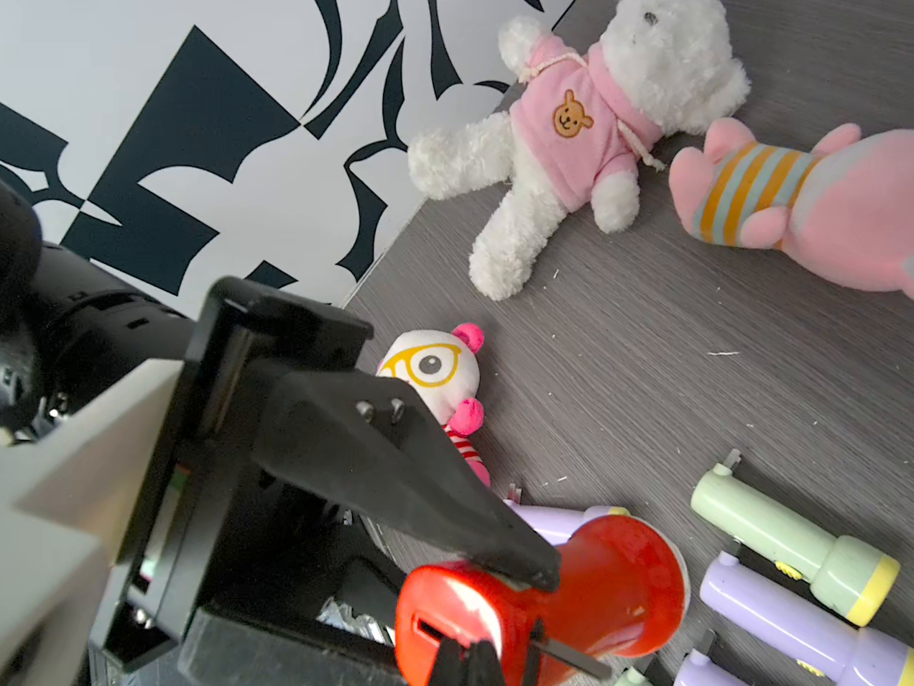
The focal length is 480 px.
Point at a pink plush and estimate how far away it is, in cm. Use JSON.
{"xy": [874, 208], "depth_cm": 30.3}
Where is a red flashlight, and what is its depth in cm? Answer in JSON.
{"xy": [615, 606], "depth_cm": 13.7}
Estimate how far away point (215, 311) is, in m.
0.117
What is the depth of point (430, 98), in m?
0.653
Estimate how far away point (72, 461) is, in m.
0.081
